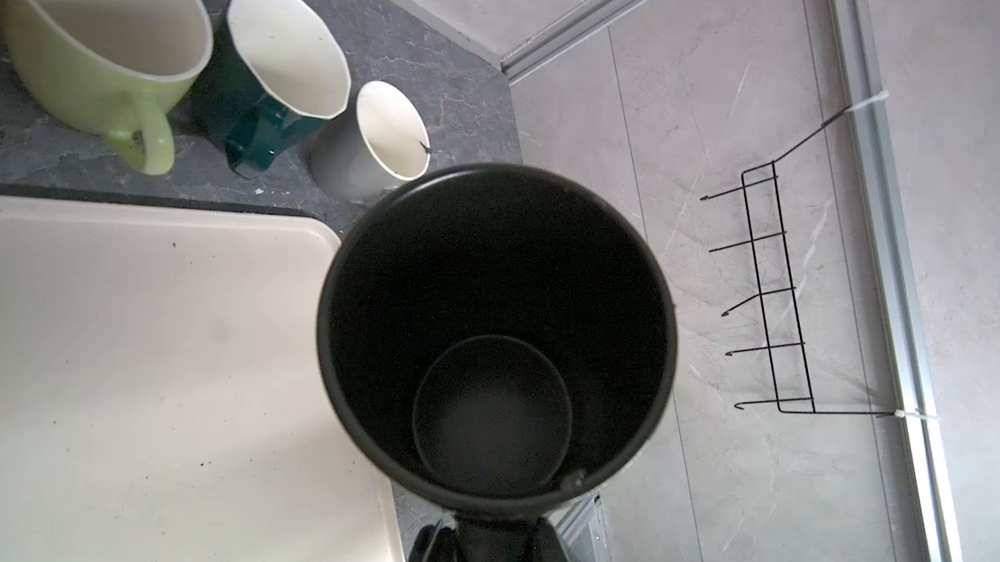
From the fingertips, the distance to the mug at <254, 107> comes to 30 centimetres.
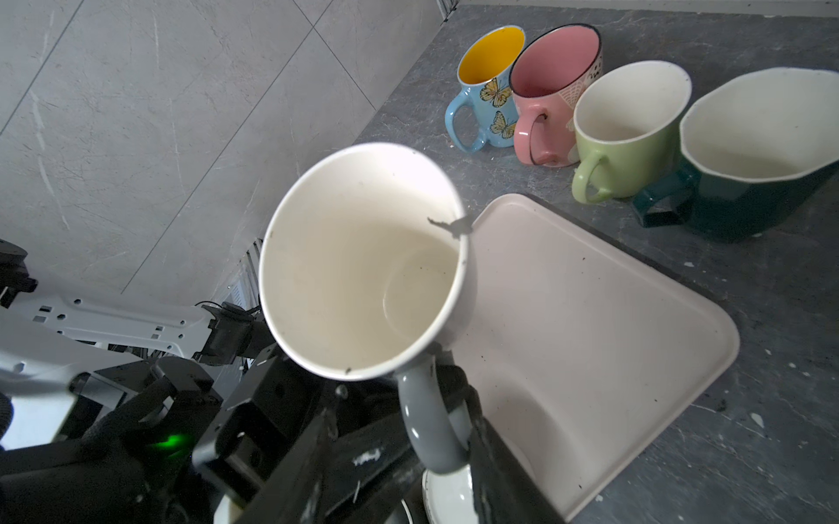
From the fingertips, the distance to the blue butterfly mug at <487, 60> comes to 44 centimetres.
